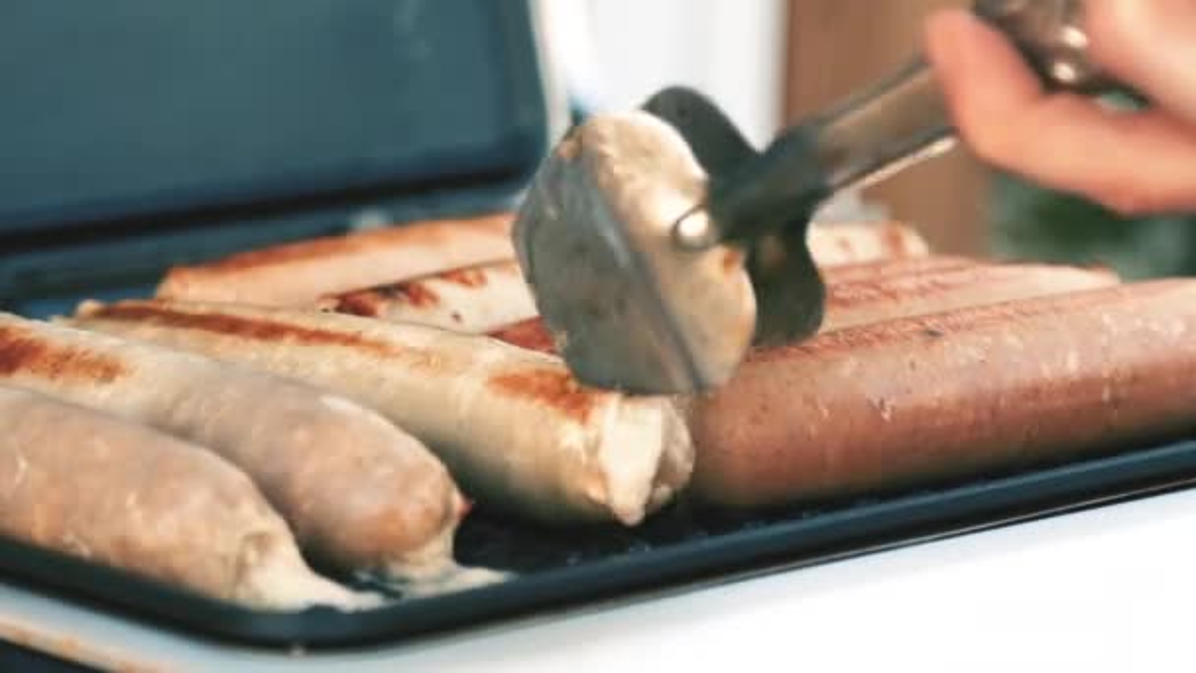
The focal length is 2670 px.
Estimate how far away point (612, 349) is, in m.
0.517
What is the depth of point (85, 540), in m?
0.511
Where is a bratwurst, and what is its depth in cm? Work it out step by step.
Pixel: (451, 402)
Edges: (85, 307), (687, 479)
Size in pixels = √((687 − 85)² + (479 − 307)²) = 626 px
Physical size ≈ 12.8 cm
Depth = focal length × physical size / size in pixels = 2670 × 12.8 / 626 = 54.6 cm
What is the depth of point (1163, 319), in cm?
58.9
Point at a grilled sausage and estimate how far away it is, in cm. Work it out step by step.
Pixel: (903, 294)
Edges: (490, 335), (1116, 276)
Size in pixels = √((1116 − 490)² + (335 − 276)²) = 629 px
Physical size ≈ 15.2 cm
Depth = focal length × physical size / size in pixels = 2670 × 15.2 / 629 = 64.5 cm
